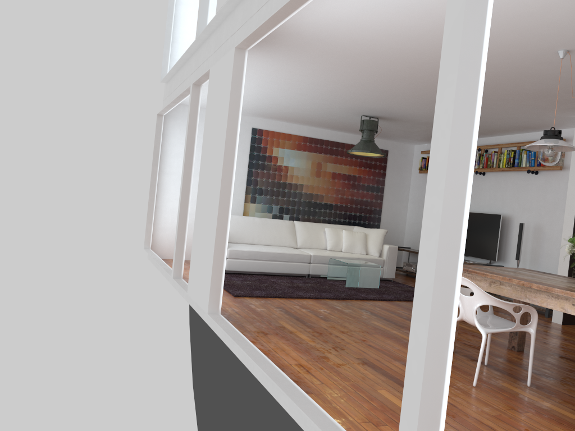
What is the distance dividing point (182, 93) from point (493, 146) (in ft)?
15.8

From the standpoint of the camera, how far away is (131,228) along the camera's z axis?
908 centimetres

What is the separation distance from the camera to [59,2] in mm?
7750

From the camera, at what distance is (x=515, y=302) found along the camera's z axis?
14.7 feet

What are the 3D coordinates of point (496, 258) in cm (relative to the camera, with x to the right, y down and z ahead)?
(312, 64, 742)

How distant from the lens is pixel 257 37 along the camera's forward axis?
3562 millimetres

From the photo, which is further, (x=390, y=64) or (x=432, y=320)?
(x=390, y=64)

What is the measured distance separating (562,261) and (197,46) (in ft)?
16.4

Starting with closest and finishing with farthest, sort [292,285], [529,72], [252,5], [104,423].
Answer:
1. [252,5]
2. [529,72]
3. [292,285]
4. [104,423]

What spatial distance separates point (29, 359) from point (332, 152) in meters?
5.88

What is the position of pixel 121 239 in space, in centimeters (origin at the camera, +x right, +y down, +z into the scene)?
(-298, 43, 891)

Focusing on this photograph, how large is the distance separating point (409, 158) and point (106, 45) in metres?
5.91

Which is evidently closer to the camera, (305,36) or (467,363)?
(467,363)

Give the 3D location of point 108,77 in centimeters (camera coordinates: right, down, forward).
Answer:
(-313, -241, 872)

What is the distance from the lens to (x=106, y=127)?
29.0ft

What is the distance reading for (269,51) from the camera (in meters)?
4.69

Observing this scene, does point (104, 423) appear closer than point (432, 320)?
No

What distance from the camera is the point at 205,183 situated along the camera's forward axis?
14.2ft

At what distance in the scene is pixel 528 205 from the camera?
23.7 ft

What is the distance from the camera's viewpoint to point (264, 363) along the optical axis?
2858 millimetres

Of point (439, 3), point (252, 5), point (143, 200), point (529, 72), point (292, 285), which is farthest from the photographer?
point (143, 200)

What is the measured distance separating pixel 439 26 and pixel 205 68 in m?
2.53

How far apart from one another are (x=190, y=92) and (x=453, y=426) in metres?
4.13
